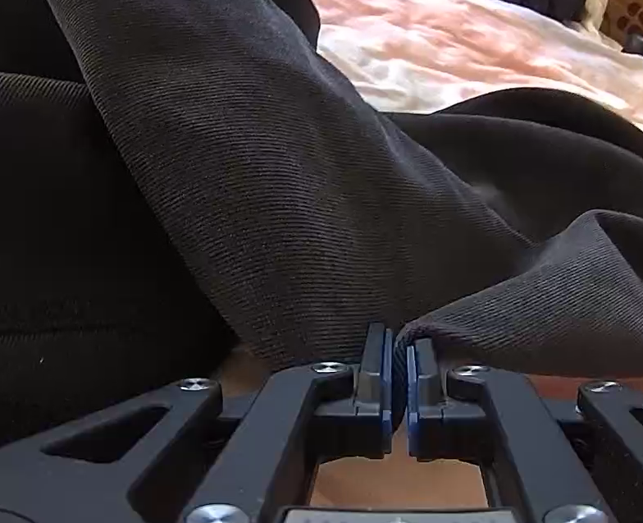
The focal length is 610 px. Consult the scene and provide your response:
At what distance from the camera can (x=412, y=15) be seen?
55.3cm

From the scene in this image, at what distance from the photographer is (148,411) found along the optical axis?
0.300ft

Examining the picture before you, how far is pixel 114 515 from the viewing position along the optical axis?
2.54 inches

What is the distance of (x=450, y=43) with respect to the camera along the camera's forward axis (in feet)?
1.79

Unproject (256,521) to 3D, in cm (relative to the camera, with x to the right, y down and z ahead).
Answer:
(-0.8, 2.9, 6.5)

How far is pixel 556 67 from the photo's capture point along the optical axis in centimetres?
61.6

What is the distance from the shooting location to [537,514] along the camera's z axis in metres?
0.06

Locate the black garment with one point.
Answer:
[246, 117]

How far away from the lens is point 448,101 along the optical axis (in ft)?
1.43

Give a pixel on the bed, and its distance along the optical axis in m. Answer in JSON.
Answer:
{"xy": [476, 35], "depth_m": 0.580}

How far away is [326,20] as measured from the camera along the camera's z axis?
46.5 cm
